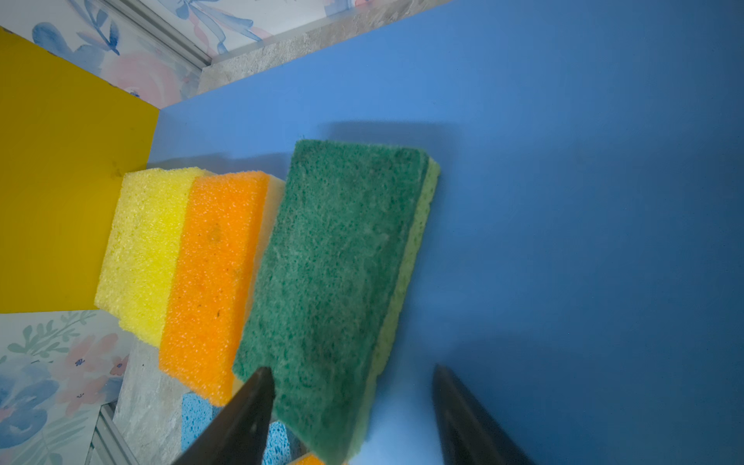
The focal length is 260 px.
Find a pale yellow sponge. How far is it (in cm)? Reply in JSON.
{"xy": [135, 281], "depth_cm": 19.9}
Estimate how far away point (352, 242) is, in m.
0.10
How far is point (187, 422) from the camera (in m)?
0.37
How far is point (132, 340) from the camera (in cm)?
57.4
